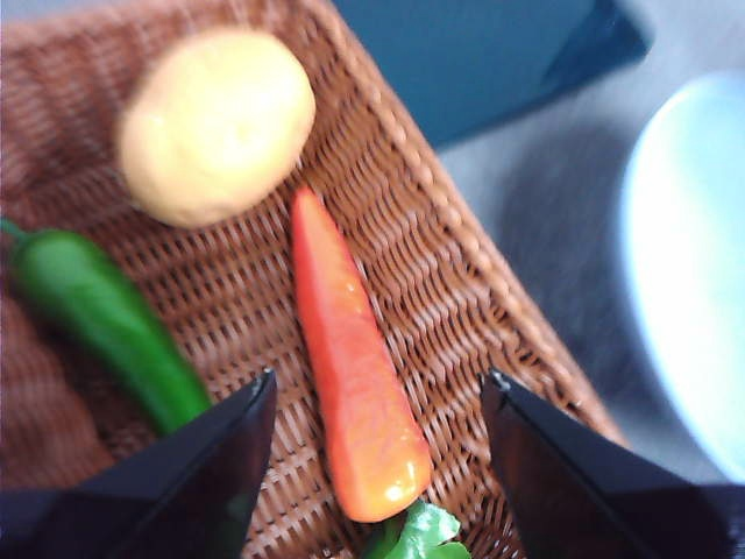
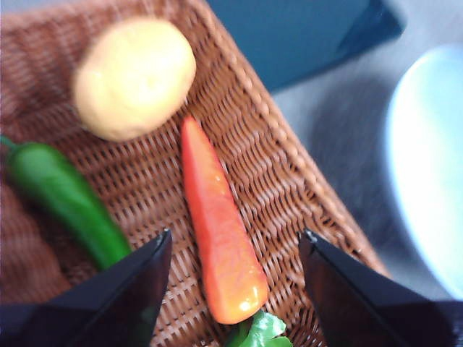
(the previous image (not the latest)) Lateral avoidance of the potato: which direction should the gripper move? right
